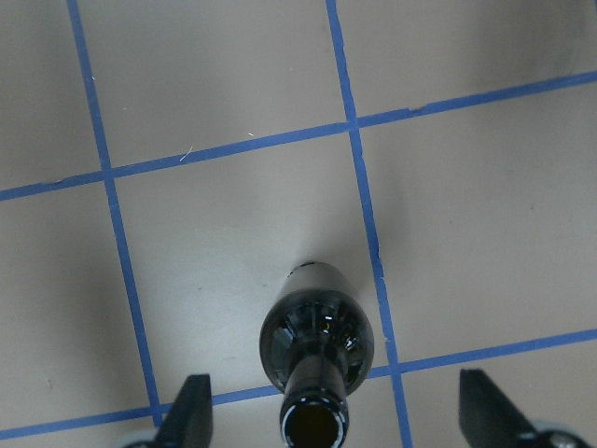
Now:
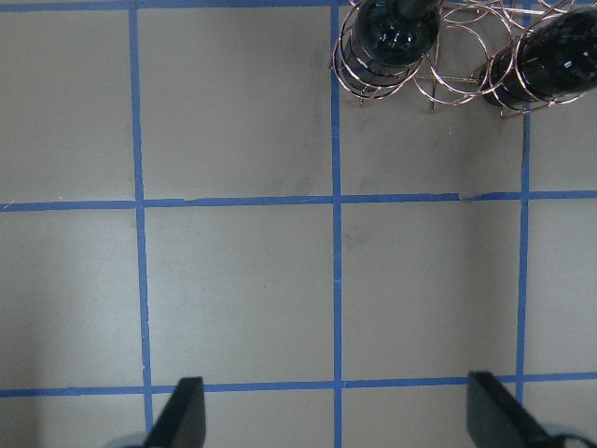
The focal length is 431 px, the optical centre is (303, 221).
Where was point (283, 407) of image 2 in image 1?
[577, 366]
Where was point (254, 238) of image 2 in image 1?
[508, 144]
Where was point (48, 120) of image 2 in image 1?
[220, 37]
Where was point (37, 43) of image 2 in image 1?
out of view
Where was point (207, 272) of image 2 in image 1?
[452, 199]
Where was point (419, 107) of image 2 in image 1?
out of view
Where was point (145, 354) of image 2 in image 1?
[386, 321]
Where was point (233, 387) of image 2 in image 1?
[507, 349]
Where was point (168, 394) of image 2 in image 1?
[422, 371]
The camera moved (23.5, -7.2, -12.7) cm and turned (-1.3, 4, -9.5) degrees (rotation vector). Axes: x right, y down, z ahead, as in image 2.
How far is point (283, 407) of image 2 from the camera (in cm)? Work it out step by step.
Match in image 1: (577, 366)
Lens distortion: small
Without the rotation = (577, 366) rotated by (1.3, -4, 9.5) degrees = (509, 389)
Parallax in x = 509 - 283 = 226 px
Pixels from centre = 509 - 303 = 206 px
Depth = (focal length * move right - pixels from centre * move ahead) / parallax = (431 * 23.5 - 206 * (-12.7)) / 226 = (10128.5 - (-2616.2)) / 226 = 12744.7 / 226 = 56.4 cm
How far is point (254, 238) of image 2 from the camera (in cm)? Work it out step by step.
Match in image 1: (508, 144)
Lens distortion: small
Without the rotation = (508, 144) rotated by (1.3, -4, 9.5) degrees = (483, 168)
Parallax in x = 483 - 254 = 229 px
Pixels from centre = 483 - 303 = 180 px
Depth = (focal length * move right - pixels from centre * move ahead) / parallax = (431 * 23.5 - 180 * (-12.7)) / 229 = (10128.5 - (-2286)) / 229 = 12414.5 / 229 = 54.2 cm
